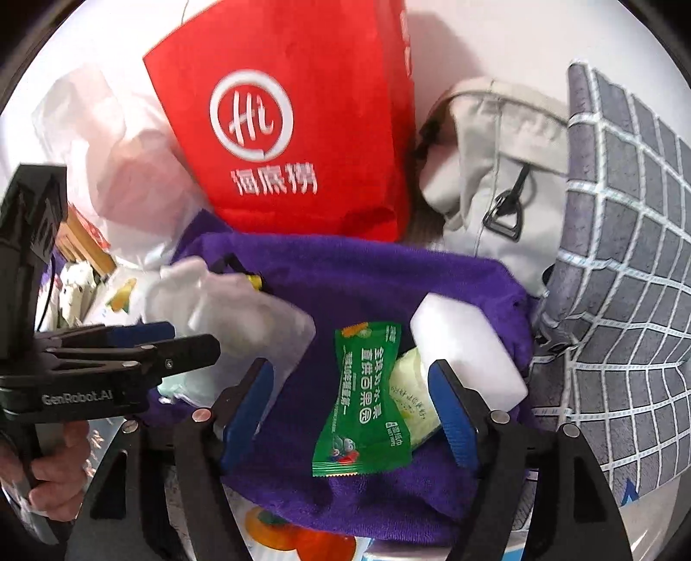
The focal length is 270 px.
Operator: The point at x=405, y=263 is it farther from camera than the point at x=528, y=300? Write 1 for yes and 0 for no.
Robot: 1
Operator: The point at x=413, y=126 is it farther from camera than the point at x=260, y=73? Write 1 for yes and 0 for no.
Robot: 1
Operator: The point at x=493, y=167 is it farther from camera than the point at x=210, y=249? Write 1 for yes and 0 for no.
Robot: 0
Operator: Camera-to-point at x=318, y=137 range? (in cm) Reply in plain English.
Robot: Roughly 17.6 cm from the viewpoint.
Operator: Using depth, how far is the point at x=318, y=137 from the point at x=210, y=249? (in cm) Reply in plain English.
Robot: Roughly 18.2 cm in a straight line.
